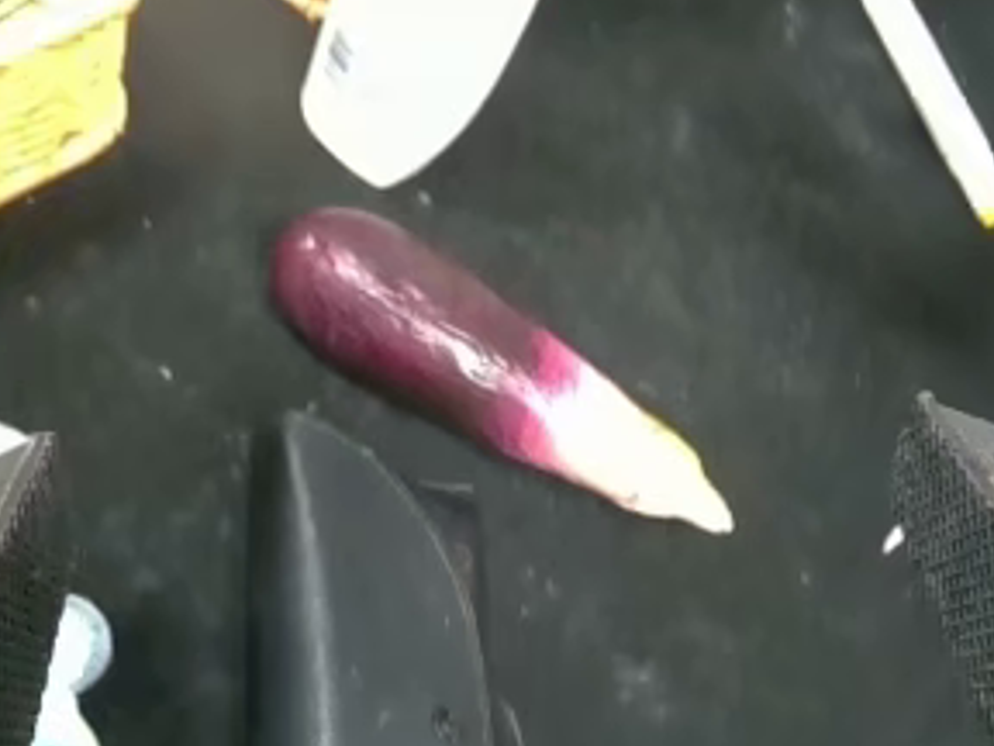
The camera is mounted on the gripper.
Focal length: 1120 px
### how long the purple eggplant is?
17.5 centimetres

### Teleop here, how wide is the purple eggplant so I can set the jaws?
3.9 centimetres

### Depth estimate for the purple eggplant, please.
33.8 centimetres

